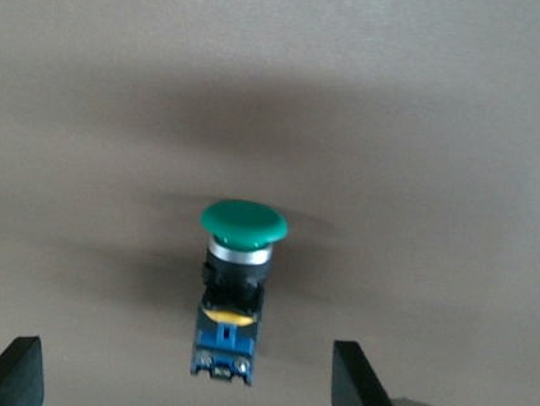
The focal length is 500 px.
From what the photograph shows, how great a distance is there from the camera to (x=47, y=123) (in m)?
0.228

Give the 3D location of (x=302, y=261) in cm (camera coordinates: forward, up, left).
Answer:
(24.7, -2.8, -1.5)

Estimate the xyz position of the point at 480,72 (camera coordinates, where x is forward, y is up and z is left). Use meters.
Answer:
(0.218, 0.056, -0.090)

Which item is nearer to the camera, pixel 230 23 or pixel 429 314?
pixel 230 23

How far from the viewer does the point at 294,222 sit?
241 millimetres

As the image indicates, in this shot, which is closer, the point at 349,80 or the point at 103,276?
the point at 349,80

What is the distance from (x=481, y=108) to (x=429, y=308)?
9.8 centimetres

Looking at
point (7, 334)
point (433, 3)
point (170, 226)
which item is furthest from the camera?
point (7, 334)

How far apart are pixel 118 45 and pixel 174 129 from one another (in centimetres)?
4.6

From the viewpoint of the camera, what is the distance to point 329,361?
26.3cm

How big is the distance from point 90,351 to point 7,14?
0.177 metres

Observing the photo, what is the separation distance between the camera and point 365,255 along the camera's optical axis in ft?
0.803

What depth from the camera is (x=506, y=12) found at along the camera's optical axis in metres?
0.210

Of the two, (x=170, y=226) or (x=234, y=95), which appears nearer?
(x=234, y=95)

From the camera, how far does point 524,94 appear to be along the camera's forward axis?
220mm

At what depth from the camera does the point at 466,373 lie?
263 mm

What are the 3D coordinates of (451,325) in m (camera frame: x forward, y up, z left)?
(0.255, -0.060, -0.088)

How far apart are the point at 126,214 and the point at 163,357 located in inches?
3.23

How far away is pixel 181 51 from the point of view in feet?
0.712

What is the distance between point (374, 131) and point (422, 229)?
0.053m

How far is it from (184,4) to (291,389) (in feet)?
0.658

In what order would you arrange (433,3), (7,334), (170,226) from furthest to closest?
1. (7,334)
2. (170,226)
3. (433,3)

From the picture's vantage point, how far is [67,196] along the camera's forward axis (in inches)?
9.41
